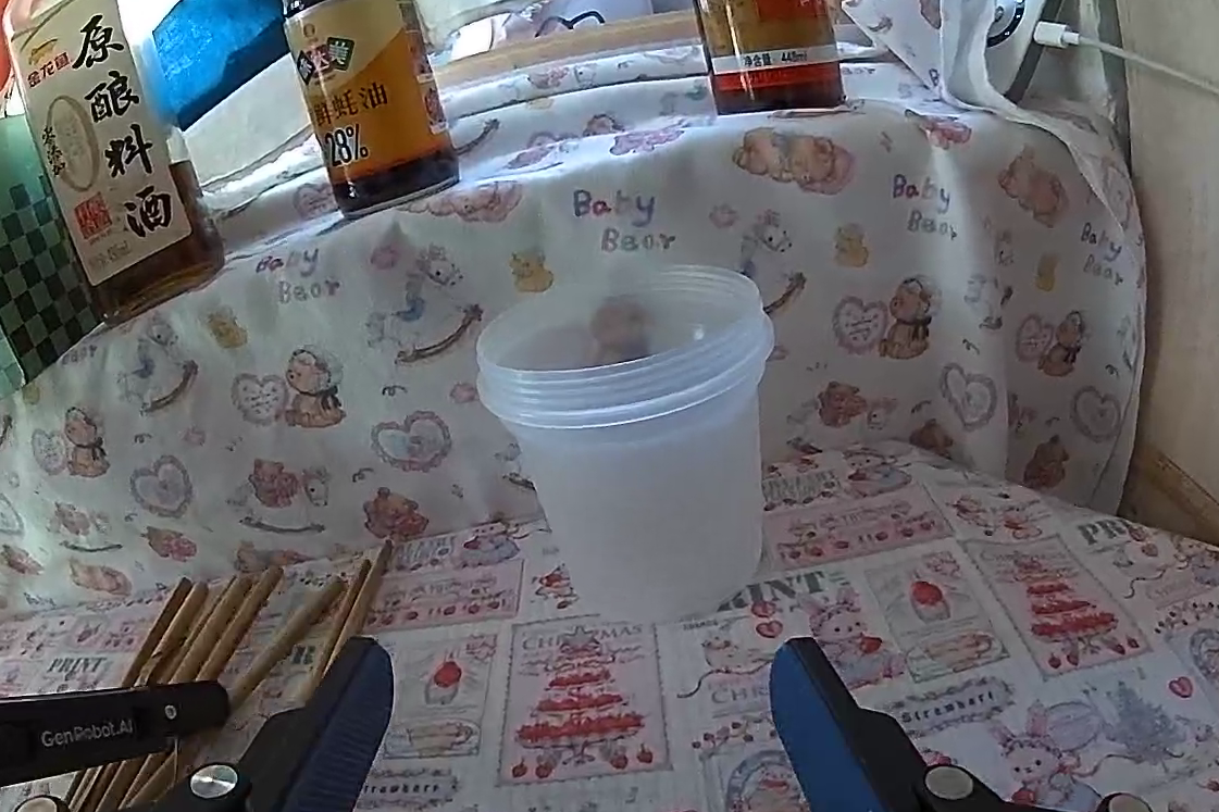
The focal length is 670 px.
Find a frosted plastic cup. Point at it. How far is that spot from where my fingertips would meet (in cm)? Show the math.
Where the fingertips would meet: pixel (588, 655), depth ≈ 12.9 cm
Frosted plastic cup: pixel (639, 458), depth ≈ 18.3 cm
Forward = object depth − fingertip depth = 18.3 − 12.9 = 5.4 cm
Right of the fingertips ≈ 1.4 cm
Down from the fingertips ≈ -4.0 cm
Straight-line distance = √(forward² + right² + down²) = √(5.4² + 1.4² + (-4.0)²) = 6.9 cm
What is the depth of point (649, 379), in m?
0.171
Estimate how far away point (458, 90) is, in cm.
32.2
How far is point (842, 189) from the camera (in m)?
0.234
